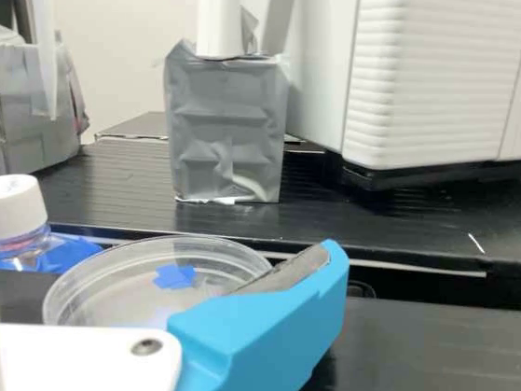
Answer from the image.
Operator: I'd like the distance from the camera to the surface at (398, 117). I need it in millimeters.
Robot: 283 mm
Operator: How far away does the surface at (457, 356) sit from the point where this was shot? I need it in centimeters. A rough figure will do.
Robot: 16 cm
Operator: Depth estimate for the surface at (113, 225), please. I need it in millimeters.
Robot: 298 mm
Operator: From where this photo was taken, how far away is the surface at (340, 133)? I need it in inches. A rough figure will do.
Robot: 13 in
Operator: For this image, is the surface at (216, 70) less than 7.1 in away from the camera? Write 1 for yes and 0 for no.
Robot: 0
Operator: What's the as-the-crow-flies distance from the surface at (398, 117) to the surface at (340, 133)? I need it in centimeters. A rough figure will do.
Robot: 5 cm
